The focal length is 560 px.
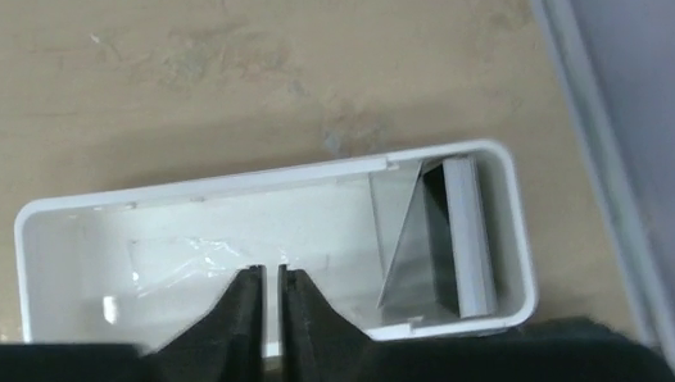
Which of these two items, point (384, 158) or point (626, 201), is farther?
point (626, 201)

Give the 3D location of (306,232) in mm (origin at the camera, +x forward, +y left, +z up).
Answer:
(356, 21, -26)

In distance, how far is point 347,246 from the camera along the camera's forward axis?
0.358 metres

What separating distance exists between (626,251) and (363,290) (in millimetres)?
178

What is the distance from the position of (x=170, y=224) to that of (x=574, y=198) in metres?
0.262

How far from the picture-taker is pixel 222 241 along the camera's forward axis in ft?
1.150

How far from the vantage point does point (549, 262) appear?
14.77 inches

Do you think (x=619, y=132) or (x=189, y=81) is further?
(x=619, y=132)

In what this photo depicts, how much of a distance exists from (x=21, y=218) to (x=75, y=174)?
71 millimetres

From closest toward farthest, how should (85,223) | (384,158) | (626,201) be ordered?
(384,158), (85,223), (626,201)

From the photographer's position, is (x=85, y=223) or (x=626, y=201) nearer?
(x=85, y=223)

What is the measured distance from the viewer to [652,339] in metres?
0.390

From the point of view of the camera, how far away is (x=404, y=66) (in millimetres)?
374

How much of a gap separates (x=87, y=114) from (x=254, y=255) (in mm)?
144

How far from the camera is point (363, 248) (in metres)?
0.360

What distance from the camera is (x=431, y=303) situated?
1.196 feet

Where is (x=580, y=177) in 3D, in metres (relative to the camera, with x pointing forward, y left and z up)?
(0.381, -0.158, 0.009)

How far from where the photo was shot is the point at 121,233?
34.4 centimetres

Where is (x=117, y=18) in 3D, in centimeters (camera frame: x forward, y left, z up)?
(35.5, 14.8, 11.6)

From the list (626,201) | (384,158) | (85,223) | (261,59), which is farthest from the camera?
(626,201)

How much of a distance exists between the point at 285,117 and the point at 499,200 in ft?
0.467

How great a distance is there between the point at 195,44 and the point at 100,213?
12.7cm

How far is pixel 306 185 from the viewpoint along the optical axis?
0.350 meters
